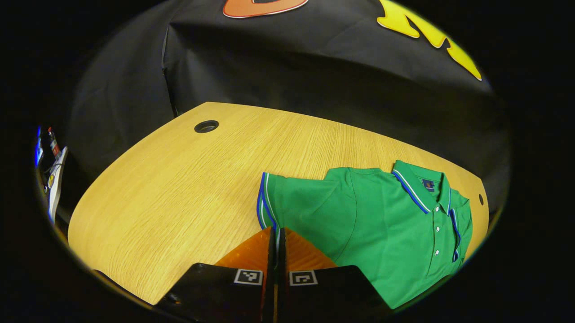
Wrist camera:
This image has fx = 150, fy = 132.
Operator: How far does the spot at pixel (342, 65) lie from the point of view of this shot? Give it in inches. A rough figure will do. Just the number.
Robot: 9
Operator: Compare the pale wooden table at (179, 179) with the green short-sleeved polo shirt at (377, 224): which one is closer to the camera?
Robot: green short-sleeved polo shirt
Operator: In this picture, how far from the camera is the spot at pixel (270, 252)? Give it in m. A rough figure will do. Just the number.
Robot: 0.09
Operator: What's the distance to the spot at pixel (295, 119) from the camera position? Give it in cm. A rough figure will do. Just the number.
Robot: 34
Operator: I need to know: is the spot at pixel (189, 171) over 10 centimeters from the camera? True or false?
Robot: true
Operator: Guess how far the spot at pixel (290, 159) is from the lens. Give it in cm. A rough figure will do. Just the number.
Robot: 23
